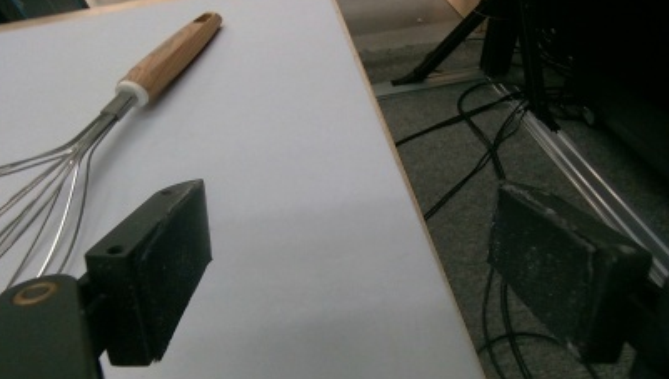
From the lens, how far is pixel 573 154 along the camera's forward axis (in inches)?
41.78

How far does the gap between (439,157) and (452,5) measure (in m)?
1.068

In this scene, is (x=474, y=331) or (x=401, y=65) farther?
(x=401, y=65)

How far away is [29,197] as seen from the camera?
18.5 centimetres

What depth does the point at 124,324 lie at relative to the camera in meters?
0.065

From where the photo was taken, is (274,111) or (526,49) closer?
(274,111)

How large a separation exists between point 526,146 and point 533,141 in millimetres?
32

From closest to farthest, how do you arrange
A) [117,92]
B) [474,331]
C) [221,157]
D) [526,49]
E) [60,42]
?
[221,157] → [117,92] → [60,42] → [474,331] → [526,49]

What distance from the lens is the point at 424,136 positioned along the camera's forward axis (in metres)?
1.194

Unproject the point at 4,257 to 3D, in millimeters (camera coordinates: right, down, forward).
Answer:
(-149, 31, 160)

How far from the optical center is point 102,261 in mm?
62

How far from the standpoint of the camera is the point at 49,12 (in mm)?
1535

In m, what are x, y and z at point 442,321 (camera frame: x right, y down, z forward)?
(0.036, 0.044, 0.120)

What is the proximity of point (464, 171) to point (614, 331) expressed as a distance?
1.061m

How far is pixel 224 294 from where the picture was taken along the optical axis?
13.6cm

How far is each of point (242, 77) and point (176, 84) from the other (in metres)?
0.047

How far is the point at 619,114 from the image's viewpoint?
1024 mm

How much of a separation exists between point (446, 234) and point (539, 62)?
657 millimetres

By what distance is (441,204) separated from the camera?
100.0cm

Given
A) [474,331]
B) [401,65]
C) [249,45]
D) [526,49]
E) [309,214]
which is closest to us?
[309,214]

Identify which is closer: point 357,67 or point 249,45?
point 357,67

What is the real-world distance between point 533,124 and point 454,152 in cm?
28.1

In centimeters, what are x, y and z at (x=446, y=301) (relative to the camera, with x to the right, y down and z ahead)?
(3.8, 3.8, 12.4)
